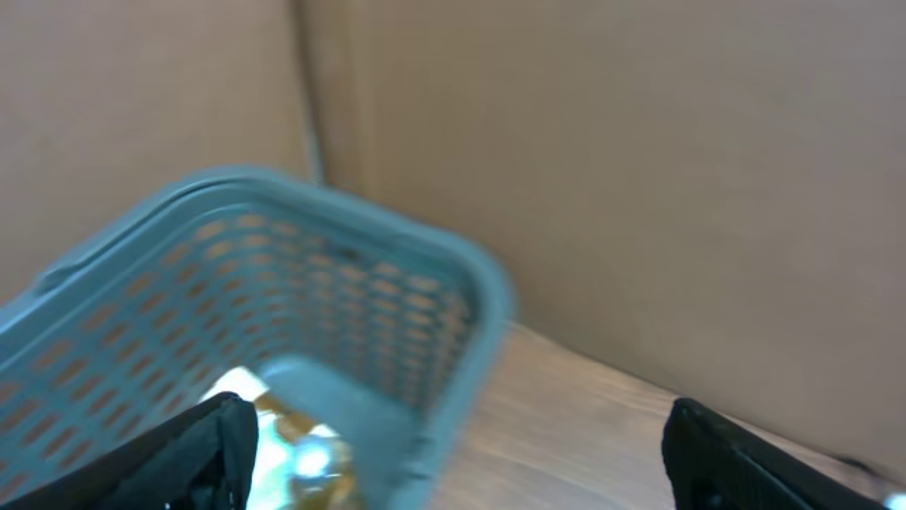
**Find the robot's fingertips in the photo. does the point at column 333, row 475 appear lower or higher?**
Lower

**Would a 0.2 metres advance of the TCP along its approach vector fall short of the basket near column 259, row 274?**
Yes

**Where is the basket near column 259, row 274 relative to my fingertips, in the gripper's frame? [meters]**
left by 0.196, down by 0.147, forward by 0.335

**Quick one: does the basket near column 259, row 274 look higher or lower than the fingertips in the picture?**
Higher

